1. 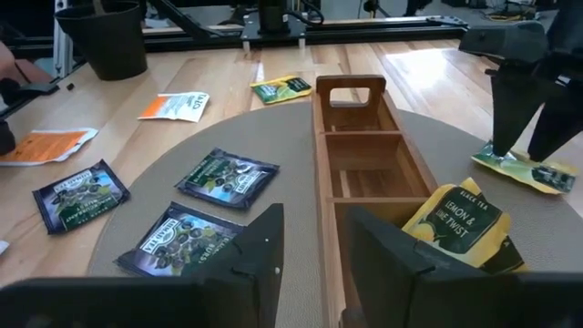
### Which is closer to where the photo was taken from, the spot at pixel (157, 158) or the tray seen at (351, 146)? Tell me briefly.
Looks like the tray seen at (351, 146).

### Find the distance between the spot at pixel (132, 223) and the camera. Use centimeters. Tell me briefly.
Around 24.0 centimetres.

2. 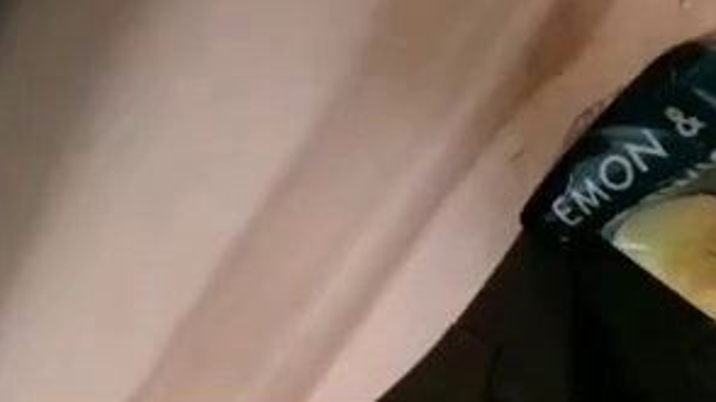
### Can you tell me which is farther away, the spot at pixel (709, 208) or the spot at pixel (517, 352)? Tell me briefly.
Probably the spot at pixel (709, 208).

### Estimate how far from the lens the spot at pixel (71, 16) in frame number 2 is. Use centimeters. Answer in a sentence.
That's 10.8 centimetres.

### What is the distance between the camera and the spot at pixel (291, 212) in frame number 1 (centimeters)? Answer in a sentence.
I'd say 24.3 centimetres.

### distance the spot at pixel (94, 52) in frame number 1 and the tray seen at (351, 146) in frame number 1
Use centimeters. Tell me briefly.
Best guess: 42.7 centimetres.

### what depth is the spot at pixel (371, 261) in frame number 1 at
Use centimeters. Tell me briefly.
Somewhere near 8.2 centimetres.

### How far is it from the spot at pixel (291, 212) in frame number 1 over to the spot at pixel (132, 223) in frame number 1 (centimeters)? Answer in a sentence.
I get 13.0 centimetres.

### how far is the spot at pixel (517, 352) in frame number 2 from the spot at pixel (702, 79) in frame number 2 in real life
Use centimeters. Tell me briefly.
About 4.1 centimetres.

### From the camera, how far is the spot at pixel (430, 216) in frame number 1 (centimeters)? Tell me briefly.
Around 16.8 centimetres.

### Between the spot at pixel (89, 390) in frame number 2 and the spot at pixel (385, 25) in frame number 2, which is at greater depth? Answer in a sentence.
The more distant is the spot at pixel (89, 390) in frame number 2.

